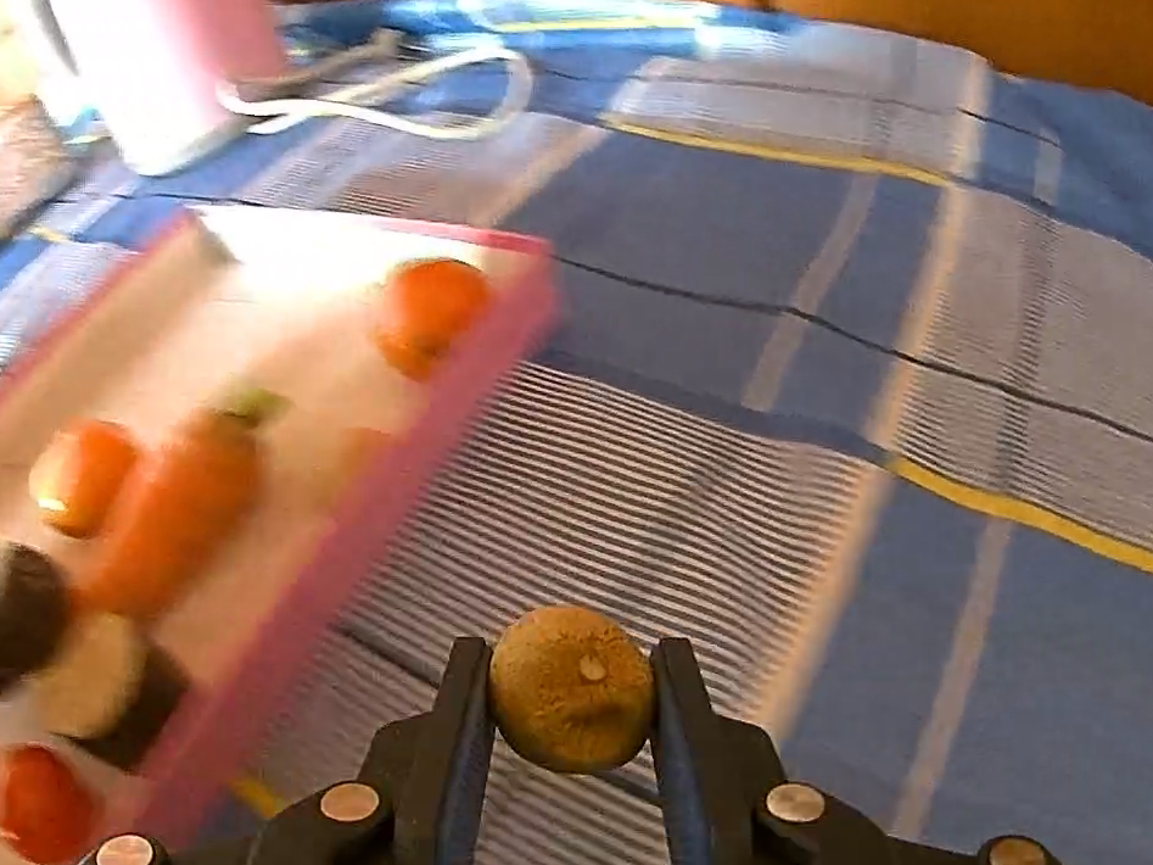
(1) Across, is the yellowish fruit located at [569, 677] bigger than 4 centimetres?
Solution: no
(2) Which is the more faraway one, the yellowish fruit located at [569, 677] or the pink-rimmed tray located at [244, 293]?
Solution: the pink-rimmed tray
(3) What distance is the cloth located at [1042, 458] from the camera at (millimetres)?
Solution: about 185 millimetres
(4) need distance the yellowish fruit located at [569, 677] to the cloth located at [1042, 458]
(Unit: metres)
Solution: about 0.161 metres
